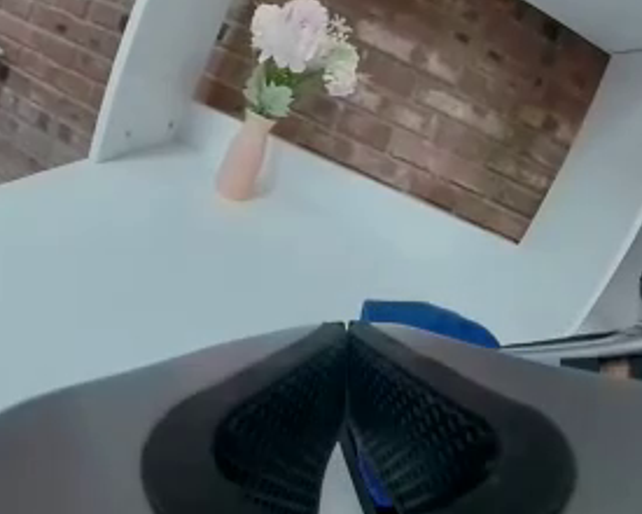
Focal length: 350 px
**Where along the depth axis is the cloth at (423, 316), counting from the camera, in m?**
~0.232 m

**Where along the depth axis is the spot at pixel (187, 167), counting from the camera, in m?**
~0.535 m

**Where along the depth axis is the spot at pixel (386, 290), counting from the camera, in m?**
~0.480 m

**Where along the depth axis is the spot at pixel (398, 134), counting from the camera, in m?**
~0.651 m

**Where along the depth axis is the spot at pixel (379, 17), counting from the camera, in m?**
~0.548 m

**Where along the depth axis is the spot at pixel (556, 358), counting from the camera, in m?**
~0.159 m

